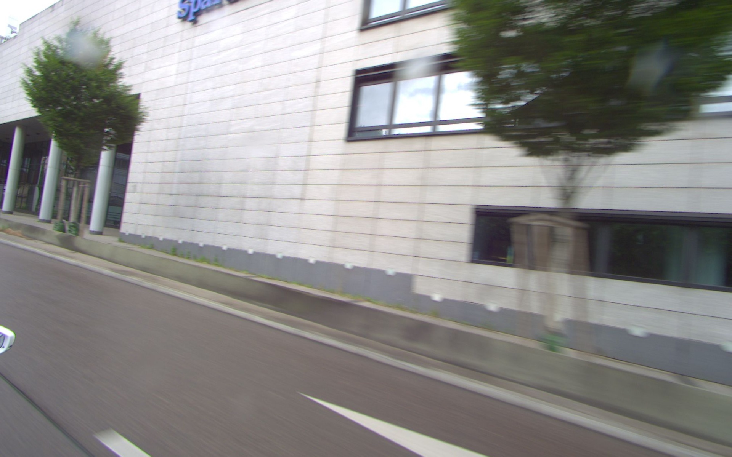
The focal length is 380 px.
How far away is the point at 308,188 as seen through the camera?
13071mm

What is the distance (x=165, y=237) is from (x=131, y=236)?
9.35 feet

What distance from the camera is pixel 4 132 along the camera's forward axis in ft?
109

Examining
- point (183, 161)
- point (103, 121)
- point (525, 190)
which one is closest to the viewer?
point (525, 190)

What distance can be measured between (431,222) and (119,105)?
38.1 ft

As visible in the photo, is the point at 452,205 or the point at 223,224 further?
the point at 223,224

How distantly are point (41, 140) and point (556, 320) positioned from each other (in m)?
45.0

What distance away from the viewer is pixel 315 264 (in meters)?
12.5

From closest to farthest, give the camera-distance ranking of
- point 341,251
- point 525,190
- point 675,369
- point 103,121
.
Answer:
1. point 675,369
2. point 525,190
3. point 341,251
4. point 103,121

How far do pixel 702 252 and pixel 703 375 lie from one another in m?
2.45

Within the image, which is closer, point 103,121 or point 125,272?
point 125,272

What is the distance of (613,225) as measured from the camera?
8406 millimetres

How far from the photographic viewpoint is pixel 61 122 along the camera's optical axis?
12.5 meters

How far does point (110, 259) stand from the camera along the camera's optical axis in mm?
9780

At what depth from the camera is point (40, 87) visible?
12.1 metres

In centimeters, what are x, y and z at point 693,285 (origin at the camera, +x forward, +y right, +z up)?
(756, 654, -91)

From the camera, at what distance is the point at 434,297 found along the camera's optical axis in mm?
10302

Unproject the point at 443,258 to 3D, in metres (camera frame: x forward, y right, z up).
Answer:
(10.32, 2.08, -0.51)

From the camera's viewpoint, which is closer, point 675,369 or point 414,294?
point 675,369

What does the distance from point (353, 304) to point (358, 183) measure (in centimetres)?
382

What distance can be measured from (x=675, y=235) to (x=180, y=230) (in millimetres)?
17257

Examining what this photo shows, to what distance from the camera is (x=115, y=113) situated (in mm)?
13303

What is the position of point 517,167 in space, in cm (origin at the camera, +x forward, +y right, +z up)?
(956, 382, 174)
